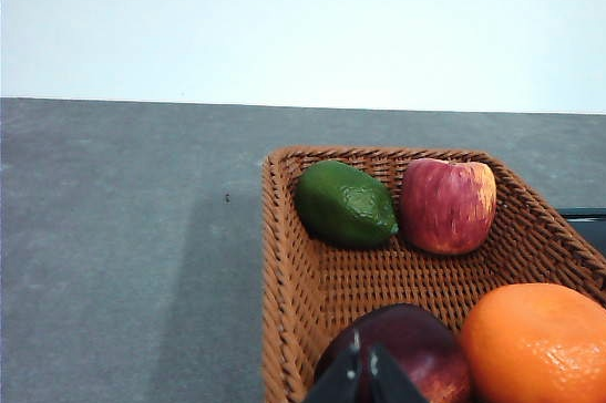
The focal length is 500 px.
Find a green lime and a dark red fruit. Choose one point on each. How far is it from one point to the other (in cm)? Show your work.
Green lime: pixel (346, 203), depth ≈ 35.2 cm
Dark red fruit: pixel (404, 352), depth ≈ 20.7 cm
Offset across the image ≈ 7.8 cm
Depth offset = 35.2 - 20.7 = 14.5 cm
Total distance = sqrt(offset across the image^2 + depth offset^2) = sqrt(7.8^2 + 14.5^2) = 16.5 cm
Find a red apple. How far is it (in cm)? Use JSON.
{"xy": [447, 203], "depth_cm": 34.3}
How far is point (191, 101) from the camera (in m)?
0.67
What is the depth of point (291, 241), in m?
0.30
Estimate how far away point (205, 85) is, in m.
0.67
